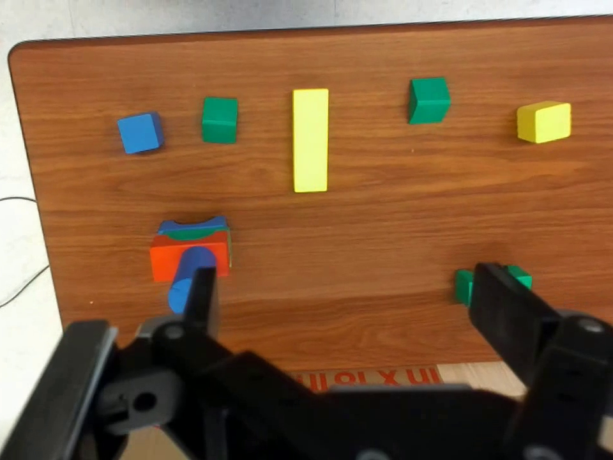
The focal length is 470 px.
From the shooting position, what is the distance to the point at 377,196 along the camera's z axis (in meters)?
0.447

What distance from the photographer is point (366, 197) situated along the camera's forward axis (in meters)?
0.447

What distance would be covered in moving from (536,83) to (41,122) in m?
0.433

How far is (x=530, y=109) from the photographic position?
420mm

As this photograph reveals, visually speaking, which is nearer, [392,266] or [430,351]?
[392,266]

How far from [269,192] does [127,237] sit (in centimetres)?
14.3

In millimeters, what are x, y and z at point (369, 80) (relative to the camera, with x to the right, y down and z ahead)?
(54, -129, 412)

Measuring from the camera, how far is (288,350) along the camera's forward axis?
49.4 centimetres

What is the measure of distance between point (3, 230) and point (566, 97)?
4.004ft

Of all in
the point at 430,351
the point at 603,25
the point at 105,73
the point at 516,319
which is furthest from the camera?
the point at 430,351

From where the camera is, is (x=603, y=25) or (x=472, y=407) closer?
(x=472, y=407)

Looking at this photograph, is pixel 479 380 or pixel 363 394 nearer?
pixel 363 394

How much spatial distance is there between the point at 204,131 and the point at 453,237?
0.257m

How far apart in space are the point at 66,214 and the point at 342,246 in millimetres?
263

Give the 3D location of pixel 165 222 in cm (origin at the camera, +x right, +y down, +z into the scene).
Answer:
(-13.0, -0.7, 42.4)

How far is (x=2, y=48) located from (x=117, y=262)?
0.868 meters

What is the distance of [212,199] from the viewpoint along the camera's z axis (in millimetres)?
432

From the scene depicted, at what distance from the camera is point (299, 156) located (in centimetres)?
41.2

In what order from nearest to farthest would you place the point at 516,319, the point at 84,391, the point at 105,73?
the point at 84,391 < the point at 516,319 < the point at 105,73

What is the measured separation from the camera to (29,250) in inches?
45.48

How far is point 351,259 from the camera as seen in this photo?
0.466m

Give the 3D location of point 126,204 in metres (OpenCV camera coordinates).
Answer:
(-0.168, -0.024, 0.425)

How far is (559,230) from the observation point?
47.8 cm
